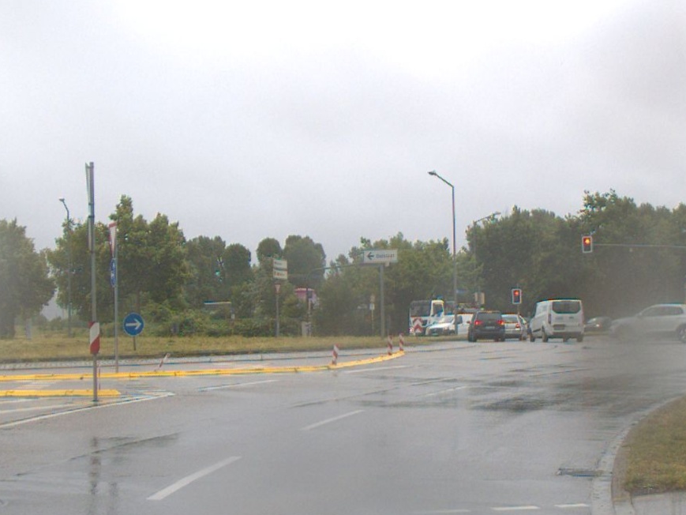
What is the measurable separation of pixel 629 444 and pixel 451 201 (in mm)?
32619

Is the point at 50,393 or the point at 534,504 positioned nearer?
the point at 534,504

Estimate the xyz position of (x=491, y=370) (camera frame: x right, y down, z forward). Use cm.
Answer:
(333, 243, 2858)

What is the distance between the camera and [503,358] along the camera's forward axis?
110 ft

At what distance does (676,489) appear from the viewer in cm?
1074

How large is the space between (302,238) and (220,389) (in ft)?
74.4

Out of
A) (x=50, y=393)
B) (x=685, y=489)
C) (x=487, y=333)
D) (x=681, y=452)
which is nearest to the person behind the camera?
(x=685, y=489)

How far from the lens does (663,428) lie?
48.4 feet

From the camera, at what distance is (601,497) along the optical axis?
10567 millimetres

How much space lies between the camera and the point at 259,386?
23834 mm

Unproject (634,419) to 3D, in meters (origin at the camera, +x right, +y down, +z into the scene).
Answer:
(3.90, 2.07, 17.12)

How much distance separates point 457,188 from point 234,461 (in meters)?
33.4

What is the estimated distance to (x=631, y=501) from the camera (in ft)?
34.2

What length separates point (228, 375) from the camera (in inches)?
1102

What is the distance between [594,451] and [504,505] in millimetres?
4213

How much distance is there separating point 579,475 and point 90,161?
36.7 feet

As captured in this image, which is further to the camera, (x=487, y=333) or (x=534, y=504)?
(x=487, y=333)

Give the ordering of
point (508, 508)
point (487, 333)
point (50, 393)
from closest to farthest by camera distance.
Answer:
point (508, 508)
point (50, 393)
point (487, 333)

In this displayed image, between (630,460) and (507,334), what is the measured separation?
64.0 meters

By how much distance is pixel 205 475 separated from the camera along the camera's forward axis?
11.8 m

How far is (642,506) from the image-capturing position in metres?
9.99

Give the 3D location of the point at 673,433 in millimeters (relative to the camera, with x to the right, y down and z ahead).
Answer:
(3656, 1849, 14109)
